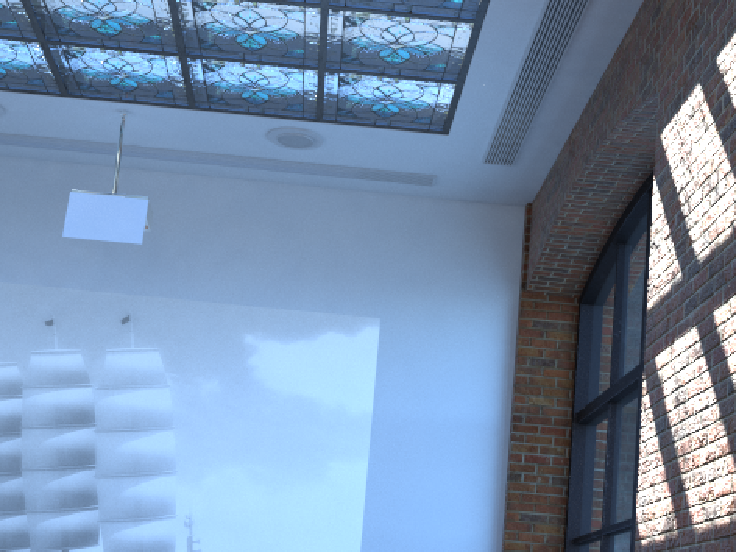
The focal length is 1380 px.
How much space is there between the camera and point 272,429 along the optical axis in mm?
9248

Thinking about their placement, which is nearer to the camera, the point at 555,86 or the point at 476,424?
the point at 555,86

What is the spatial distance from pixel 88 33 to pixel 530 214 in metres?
3.45

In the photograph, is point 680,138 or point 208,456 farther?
point 208,456

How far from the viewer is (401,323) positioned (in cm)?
948

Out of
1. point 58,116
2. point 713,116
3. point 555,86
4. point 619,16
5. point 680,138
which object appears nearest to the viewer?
point 713,116

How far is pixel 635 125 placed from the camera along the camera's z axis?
6942mm

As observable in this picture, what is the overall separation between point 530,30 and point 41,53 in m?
2.79

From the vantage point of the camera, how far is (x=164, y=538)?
9.02 metres

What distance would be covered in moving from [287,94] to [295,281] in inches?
68.3

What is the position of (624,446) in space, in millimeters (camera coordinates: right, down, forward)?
(1493, 994, 8004)

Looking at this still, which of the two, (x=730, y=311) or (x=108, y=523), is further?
(x=108, y=523)

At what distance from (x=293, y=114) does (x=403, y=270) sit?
161 centimetres

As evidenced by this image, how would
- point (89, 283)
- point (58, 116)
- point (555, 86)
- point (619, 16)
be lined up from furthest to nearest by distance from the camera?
point (89, 283) > point (58, 116) > point (555, 86) > point (619, 16)

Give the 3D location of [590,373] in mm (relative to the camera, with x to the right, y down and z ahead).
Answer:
(1489, 655, 9256)

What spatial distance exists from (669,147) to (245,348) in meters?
4.35

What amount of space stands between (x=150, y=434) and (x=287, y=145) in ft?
6.99

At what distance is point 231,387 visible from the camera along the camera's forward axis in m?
9.31

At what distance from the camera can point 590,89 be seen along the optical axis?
7702mm

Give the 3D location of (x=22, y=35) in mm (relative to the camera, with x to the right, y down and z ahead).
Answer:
(-1889, -1310, 7679)

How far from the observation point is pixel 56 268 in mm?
9452

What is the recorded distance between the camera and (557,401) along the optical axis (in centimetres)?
930

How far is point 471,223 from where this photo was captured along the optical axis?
31.8ft
